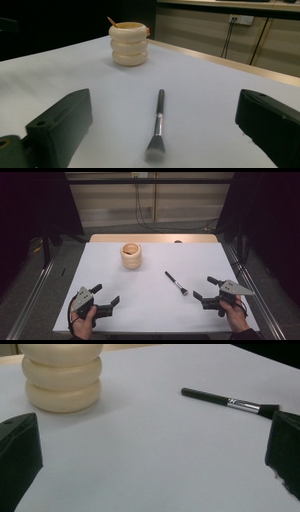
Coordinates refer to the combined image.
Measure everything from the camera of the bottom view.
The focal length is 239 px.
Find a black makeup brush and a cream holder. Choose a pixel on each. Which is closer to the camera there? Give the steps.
Black makeup brush: pixel (231, 402), depth ≈ 36.5 cm
Cream holder: pixel (60, 365), depth ≈ 27.2 cm
Depths: 27.2 < 36.5
Closer to the camera: cream holder
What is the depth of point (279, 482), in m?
0.25
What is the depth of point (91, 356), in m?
0.29
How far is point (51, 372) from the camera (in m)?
0.28
